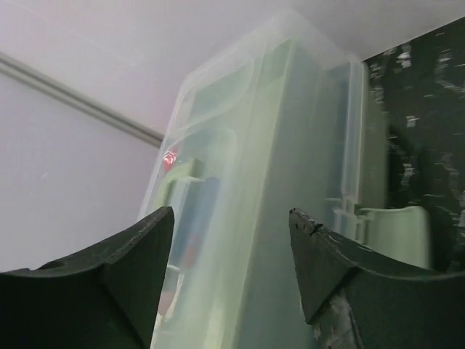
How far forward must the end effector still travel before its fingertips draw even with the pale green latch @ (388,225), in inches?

Approx. 1.5 inches.

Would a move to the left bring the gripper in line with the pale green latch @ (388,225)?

no

